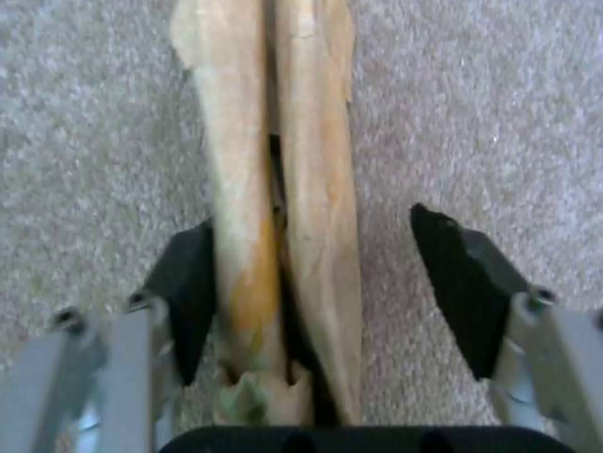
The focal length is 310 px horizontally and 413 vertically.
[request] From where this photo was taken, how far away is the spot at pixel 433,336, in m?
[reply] Approx. 0.14m.
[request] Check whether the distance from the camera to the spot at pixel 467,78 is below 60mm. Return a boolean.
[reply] False
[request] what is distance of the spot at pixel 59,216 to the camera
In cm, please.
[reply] Approx. 12cm.
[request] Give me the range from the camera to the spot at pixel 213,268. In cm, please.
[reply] Approx. 11cm.
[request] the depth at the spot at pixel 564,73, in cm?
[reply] Approx. 17cm.
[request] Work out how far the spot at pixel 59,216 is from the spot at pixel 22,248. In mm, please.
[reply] Approx. 16mm.
